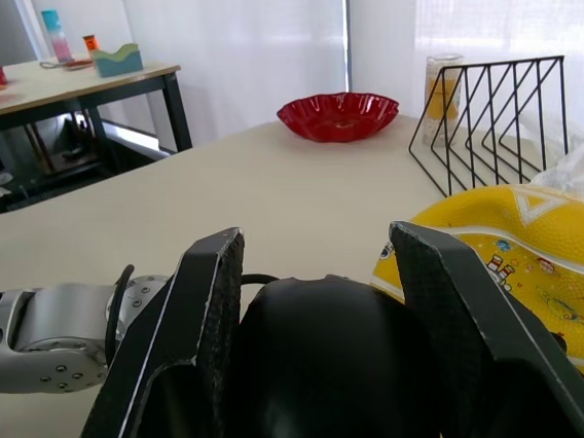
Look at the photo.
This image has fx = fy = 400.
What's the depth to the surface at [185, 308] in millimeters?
Roughly 65 millimeters.
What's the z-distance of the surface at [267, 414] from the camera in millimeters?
Roughly 65 millimeters.
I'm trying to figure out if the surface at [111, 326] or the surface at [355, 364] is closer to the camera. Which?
The surface at [355, 364].
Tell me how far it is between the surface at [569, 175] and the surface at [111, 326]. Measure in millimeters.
Roughly 487 millimeters.
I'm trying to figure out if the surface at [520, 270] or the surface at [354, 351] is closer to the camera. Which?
The surface at [354, 351].
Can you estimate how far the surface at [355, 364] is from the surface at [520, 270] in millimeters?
Roughly 207 millimeters.
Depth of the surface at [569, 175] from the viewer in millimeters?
Roughly 459 millimeters.
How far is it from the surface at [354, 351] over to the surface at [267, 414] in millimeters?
Roughly 18 millimeters.
